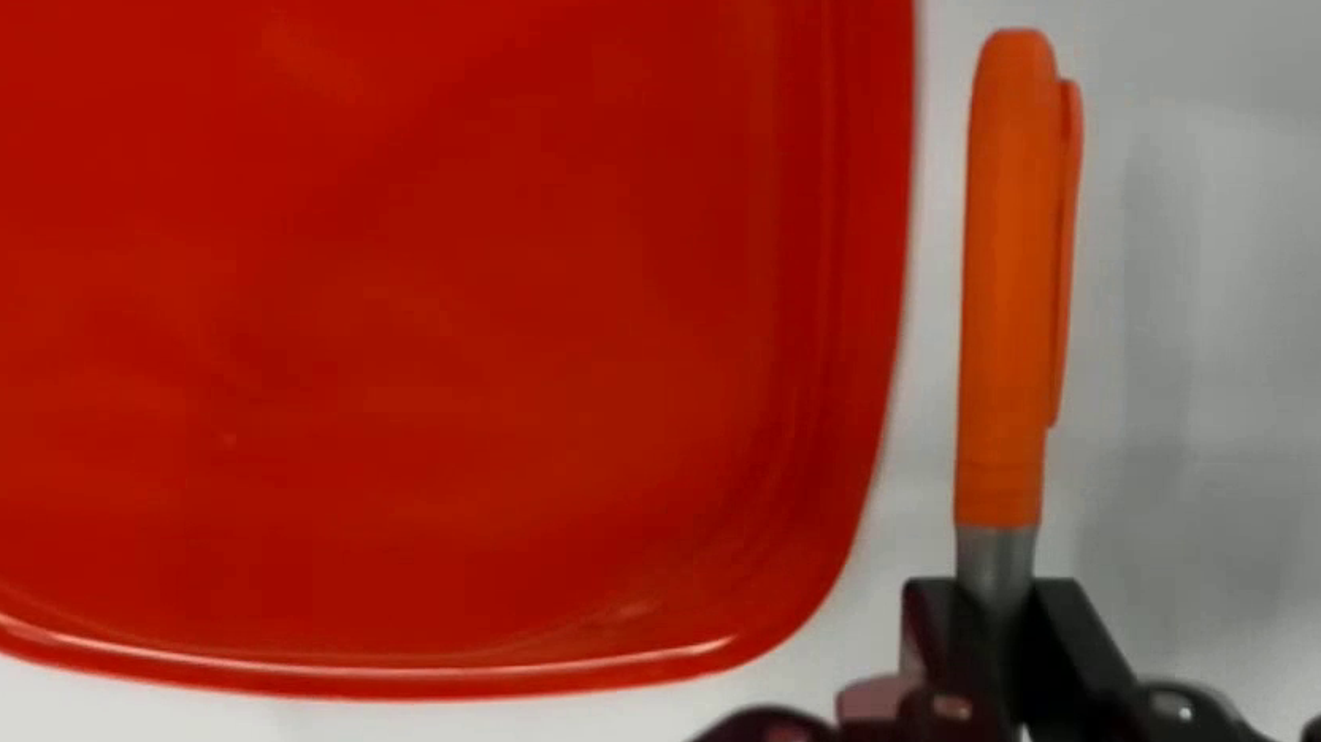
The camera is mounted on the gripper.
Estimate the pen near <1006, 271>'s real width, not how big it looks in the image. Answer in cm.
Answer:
1.4 centimetres
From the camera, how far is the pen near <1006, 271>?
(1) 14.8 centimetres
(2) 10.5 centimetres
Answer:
(1)
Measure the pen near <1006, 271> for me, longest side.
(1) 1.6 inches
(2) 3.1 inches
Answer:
(2)
